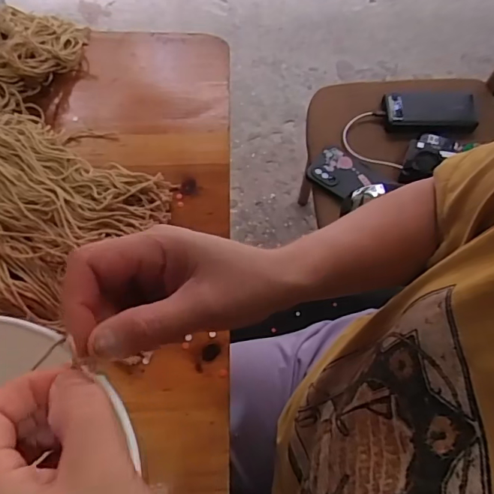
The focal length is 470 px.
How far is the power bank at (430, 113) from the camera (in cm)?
81.7
